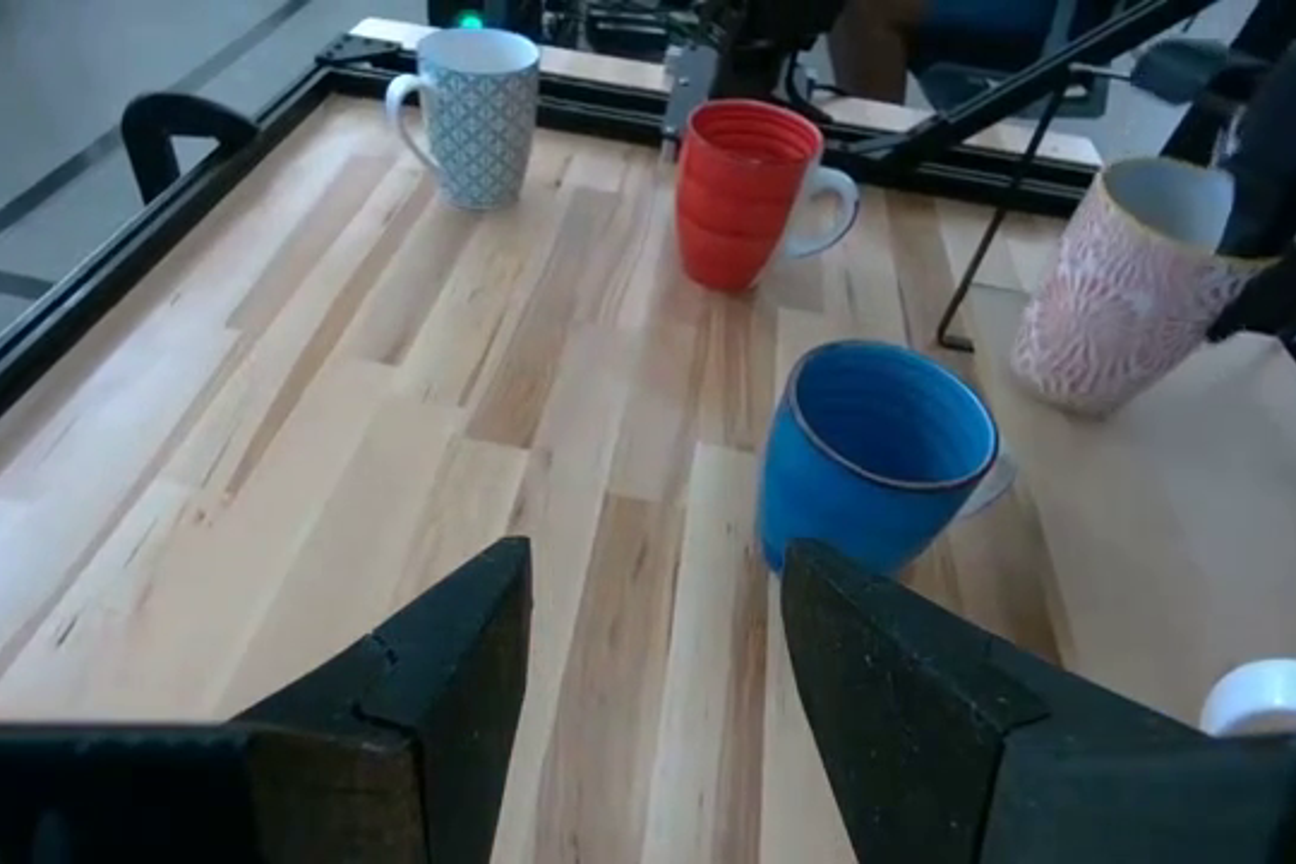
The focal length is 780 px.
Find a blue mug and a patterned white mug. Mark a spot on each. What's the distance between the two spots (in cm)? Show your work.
Blue mug: pixel (884, 435), depth: about 36.8 cm
Patterned white mug: pixel (1138, 286), depth: about 35.3 cm
Offset across the image: about 13.1 cm
Depth offset = 36.8 - 35.3 = 1.5 cm
Straight-line distance = sqrt(offset across the image^2 + depth offset^2) = sqrt(13.1^2 + 1.5^2) = 13.2 cm
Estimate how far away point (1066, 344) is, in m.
0.395
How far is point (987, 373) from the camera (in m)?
0.439
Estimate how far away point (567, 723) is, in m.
0.323
